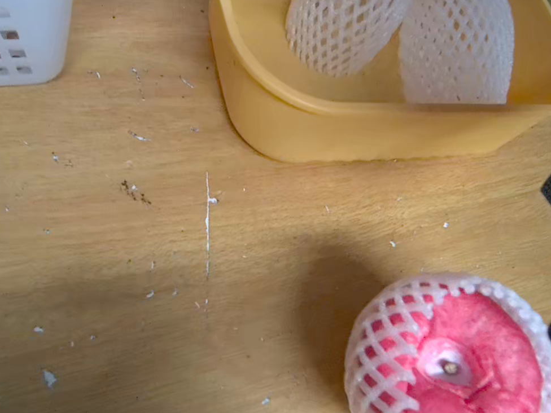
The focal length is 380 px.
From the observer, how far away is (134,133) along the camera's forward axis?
21.8cm

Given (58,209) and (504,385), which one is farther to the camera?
(58,209)

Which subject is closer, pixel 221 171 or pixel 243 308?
pixel 243 308

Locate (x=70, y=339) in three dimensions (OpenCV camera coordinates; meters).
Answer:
(-0.093, 0.057, 0.164)

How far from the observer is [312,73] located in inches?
10.96

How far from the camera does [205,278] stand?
0.195 metres

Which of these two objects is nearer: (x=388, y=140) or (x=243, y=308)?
(x=243, y=308)

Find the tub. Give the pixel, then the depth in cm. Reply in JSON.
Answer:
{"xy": [289, 130], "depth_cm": 20.5}

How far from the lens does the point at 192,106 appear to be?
0.239 meters

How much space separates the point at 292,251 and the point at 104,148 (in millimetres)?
118

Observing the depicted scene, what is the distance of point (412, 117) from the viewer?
209 millimetres

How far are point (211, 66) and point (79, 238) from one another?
0.136m

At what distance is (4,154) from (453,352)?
0.745ft

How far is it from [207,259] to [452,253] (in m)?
0.161

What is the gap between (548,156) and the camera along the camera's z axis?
328 mm

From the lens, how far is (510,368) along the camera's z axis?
5.55 inches

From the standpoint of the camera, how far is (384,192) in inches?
10.14

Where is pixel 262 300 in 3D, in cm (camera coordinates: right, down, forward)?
(-0.7, 4.8, 20.0)
